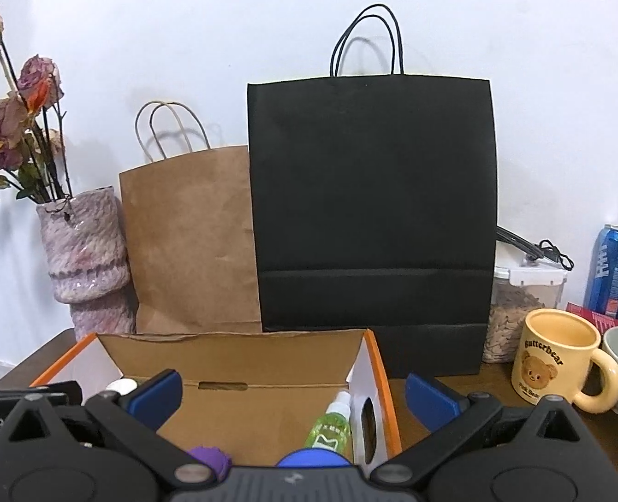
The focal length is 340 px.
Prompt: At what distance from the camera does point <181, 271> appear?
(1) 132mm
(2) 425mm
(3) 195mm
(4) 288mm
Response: 2

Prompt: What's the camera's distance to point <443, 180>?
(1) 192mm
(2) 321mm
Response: 2

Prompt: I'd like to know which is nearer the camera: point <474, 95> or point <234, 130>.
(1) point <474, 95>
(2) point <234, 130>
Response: 1

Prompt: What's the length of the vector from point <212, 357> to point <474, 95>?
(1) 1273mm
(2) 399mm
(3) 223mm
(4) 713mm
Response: 2

